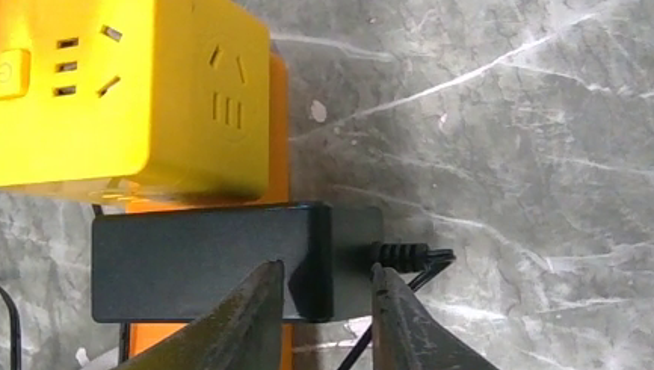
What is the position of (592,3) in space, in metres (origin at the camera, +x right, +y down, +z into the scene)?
(0.086, -0.059, 0.209)

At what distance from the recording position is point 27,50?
176mm

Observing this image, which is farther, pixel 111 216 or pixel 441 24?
pixel 441 24

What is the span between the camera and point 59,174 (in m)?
0.167

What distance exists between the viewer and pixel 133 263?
17.5 cm

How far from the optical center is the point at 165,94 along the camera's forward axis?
0.163 metres

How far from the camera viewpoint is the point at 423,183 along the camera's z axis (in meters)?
0.224

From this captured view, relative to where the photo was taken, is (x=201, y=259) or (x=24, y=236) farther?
(x=24, y=236)

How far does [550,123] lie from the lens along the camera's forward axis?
0.210 m

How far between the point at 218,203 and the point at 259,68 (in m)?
0.044

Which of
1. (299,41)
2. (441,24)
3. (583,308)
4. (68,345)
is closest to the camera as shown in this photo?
(583,308)

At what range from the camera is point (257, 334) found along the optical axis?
0.110 metres

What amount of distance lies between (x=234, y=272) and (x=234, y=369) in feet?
0.245

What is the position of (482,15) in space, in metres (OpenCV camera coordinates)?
(0.053, -0.058, 0.222)

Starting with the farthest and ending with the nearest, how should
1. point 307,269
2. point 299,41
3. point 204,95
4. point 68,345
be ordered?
point 68,345, point 299,41, point 204,95, point 307,269

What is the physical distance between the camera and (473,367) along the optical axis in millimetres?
86

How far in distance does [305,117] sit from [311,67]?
0.019 metres

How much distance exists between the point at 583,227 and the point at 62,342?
0.213 meters

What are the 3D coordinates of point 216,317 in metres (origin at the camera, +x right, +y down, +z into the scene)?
(-0.018, 0.022, 0.108)

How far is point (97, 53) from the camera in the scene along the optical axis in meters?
0.166

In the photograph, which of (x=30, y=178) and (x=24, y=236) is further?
(x=24, y=236)

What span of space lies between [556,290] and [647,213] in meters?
0.037
